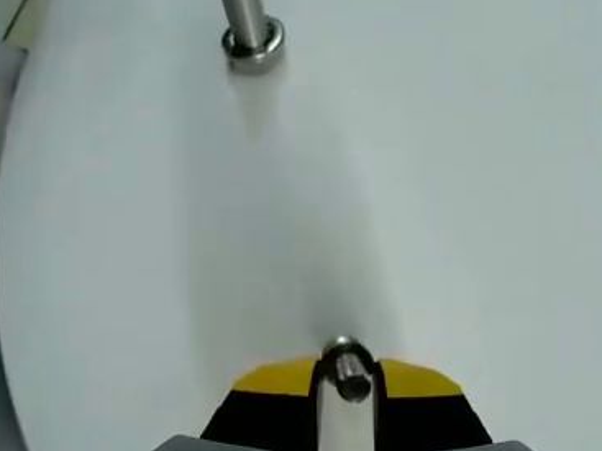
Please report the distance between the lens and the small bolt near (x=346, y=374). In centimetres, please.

11.6 centimetres, roughly.

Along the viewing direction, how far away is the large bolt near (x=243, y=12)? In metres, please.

0.141 metres, roughly.

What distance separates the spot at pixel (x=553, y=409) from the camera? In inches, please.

4.8 inches from the camera.

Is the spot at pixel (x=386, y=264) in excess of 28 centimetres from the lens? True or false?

false

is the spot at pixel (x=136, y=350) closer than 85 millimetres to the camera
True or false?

false

